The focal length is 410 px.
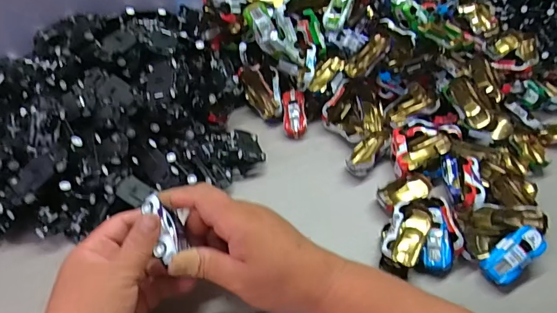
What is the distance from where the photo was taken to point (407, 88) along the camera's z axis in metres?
0.52

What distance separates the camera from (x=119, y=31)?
461 mm

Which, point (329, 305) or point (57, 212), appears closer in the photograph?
point (329, 305)

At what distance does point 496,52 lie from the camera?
1.747ft

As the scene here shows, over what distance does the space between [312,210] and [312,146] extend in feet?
0.27

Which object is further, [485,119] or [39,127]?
[485,119]

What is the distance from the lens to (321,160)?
0.48m

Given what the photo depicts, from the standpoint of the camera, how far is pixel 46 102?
0.40 m

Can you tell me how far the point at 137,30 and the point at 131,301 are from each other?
30.7cm

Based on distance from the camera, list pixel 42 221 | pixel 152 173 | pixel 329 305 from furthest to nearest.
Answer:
pixel 152 173 → pixel 42 221 → pixel 329 305

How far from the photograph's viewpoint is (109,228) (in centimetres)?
33.2

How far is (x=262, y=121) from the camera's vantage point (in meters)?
0.53

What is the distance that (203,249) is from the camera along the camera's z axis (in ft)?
1.03

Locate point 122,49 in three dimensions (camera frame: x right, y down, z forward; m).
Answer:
(-0.170, -0.117, 0.454)

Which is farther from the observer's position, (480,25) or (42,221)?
(480,25)

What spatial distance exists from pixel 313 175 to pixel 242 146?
88mm

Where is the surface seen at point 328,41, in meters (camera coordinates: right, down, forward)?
(0.064, -0.147, 0.529)

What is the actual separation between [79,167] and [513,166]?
18.62 inches

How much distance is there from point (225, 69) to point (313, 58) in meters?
0.10

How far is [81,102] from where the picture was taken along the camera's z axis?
427 millimetres

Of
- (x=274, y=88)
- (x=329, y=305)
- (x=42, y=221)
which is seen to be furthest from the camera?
(x=274, y=88)

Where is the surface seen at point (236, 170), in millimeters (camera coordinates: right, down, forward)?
(-46, 16, 453)

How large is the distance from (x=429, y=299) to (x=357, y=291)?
0.170 ft
